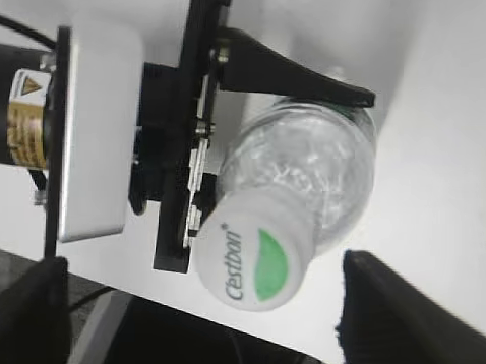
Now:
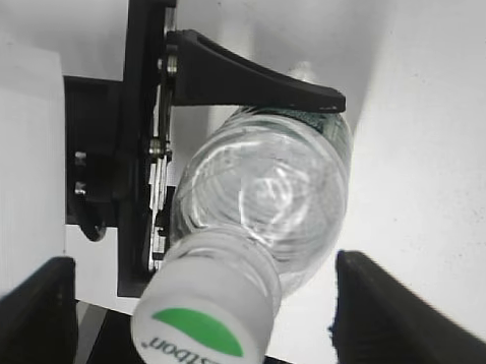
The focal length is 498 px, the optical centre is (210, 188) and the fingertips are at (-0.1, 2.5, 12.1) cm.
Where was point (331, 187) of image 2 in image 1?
[361, 167]
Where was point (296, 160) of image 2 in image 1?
[331, 140]
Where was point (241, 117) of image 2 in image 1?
[282, 104]
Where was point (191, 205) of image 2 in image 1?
[233, 171]
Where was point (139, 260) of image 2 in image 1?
[175, 237]
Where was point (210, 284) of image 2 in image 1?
[270, 209]
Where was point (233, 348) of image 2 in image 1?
[280, 267]
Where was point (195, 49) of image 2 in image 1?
[246, 42]
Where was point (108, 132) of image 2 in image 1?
[161, 110]
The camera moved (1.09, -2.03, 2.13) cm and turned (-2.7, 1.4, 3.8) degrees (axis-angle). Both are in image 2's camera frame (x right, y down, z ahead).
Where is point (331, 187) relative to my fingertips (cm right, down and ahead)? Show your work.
Match in image 1: (361, 167)
Lens distortion: small
Without the rotation = (361, 167) rotated by (2.7, -1.4, -3.8) degrees = (346, 134)
Disparity in y = 134 - 187 = -53 px
Pixels from centre = 134 - 188 = -54 px
Depth = (focal length * move down - pixels from centre * move ahead) / disparity = (498 * (-2.03) - (-54) * 2.13) / (-53) = (-1010.94 - (-115.02)) / (-53) = -895.92 / (-53) = 16.9 cm
Right of the camera = (x - centre x) * depth / focal length = (331 - 210) * 16.9 / 498 = 4.1 cm
Down from the camera = (y - centre y) * depth / focal length = (187 - 188) * 16.9 / 498 = 0.0 cm
Offset = (right, down, depth) - fingertips = (4.1, 0.0, 16.9) - (-0.1, 2.5, 12.1) = (4.2, -2.5, 4.8) cm
Between the fingers? no
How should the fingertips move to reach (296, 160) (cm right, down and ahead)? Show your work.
Match in image 1: (331, 140)
Lens distortion: small
Without the rotation = (331, 140) rotated by (2.7, -1.4, -3.8) degrees = (315, 109)
Disparity in y = 109 - 160 = -51 px
Pixels from centre = 109 - 188 = -79 px
Depth = (focal length * move down - pixels from centre * move ahead) / disparity = (498 * (-2.03) - (-79) * 2.13) / (-51) = (-1010.94 - (-168.27)) / (-51) = -842.67 / (-51) = 16.5 cm
Right of the camera = (x - centre x) * depth / focal length = (296 - 210) * 16.5 / 498 = 2.8 cm
Down from the camera = (y - centre y) * depth / focal length = (160 - 188) * 16.5 / 498 = -0.9 cm
Offset = (right, down, depth) - fingertips = (2.8, -0.9, 16.5) - (-0.1, 2.5, 12.1) = (2.9, -3.4, 4.4) cm
Between the fingers? no
